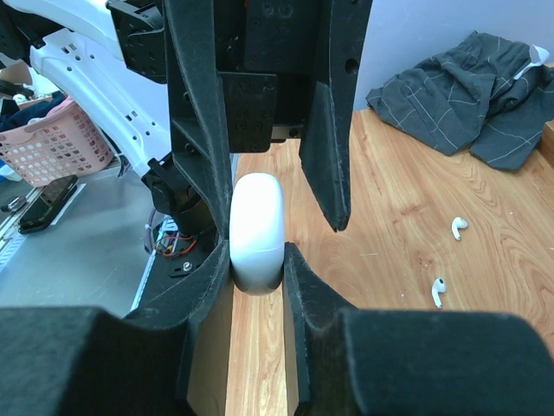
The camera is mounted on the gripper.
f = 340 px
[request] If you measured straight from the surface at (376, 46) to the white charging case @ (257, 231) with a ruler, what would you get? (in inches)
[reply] Just about 26.3 inches.
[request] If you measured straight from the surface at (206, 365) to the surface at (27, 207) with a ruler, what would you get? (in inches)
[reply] Just about 36.9 inches.
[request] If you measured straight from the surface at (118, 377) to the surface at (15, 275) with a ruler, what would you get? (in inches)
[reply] Just about 29.3 inches.
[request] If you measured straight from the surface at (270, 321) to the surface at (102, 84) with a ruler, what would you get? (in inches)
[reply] Just about 14.3 inches.
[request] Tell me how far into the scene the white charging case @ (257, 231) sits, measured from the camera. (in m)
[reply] Estimated at 0.115 metres.
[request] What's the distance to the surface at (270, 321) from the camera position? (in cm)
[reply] Roughly 40.6 centimetres from the viewpoint.
